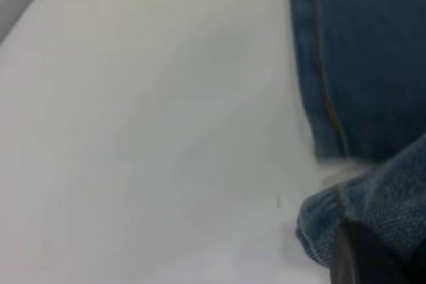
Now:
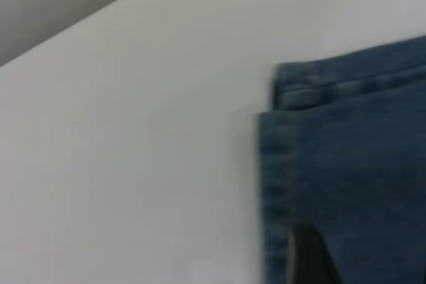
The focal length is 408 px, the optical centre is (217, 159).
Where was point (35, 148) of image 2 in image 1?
[131, 28]
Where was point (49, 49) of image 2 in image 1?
out of view
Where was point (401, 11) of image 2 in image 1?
out of view
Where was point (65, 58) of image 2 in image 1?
out of view
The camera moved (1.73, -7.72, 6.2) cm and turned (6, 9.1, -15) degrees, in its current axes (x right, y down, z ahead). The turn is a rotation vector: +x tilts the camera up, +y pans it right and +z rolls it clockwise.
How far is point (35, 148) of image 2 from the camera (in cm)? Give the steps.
Match in image 1: (131, 28)
Lens distortion: small
Without the rotation = (131, 28) rotated by (-6, -9.1, 15) degrees = (97, 43)
Disparity in y = 43 - 148 = -105 px
Pixels from centre = 43 - 159 = -116 px
Depth = (focal length * move down - pixels from centre * move ahead) / disparity = (408 * (-7.72) - (-116) * 6.2) / (-105) = (-3149.76 - (-719.2)) / (-105) = -2430.56 / (-105) = 23.1 cm
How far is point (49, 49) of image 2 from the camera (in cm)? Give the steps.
Match in image 1: out of view, so can't triangulate
Estimated depth ≈ 25.5 cm
